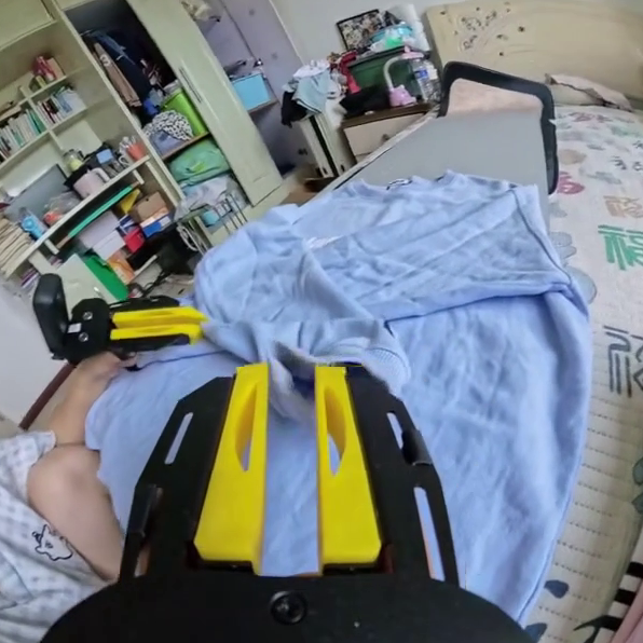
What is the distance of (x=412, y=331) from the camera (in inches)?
12.07

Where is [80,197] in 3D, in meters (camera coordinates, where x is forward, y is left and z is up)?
(1.738, 1.747, 1.009)

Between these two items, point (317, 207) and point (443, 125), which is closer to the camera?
point (317, 207)

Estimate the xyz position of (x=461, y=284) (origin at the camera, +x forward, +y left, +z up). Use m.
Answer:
(0.310, -0.150, 0.043)

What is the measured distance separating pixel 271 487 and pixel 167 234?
2370 millimetres

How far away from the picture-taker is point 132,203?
7.010ft

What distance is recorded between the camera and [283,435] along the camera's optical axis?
0.765 feet

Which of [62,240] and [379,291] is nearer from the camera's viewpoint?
[379,291]

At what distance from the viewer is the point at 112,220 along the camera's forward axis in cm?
204.2

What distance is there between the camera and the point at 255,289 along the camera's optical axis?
1.499ft

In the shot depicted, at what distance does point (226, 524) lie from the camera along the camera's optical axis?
55mm

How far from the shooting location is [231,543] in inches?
2.02

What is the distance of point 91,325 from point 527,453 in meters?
0.451

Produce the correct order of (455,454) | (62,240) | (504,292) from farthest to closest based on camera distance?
(62,240), (504,292), (455,454)

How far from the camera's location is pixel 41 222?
153.2 centimetres

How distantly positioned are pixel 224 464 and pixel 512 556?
192mm

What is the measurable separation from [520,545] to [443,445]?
0.092m

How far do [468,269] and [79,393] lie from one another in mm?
645

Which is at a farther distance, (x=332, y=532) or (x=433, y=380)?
(x=433, y=380)

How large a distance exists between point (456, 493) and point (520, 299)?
20.8 cm

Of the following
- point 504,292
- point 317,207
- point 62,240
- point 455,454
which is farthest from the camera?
point 62,240

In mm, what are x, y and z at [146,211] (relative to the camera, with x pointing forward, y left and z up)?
(2074, 1339, 908)

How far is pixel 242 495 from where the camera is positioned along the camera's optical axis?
63mm
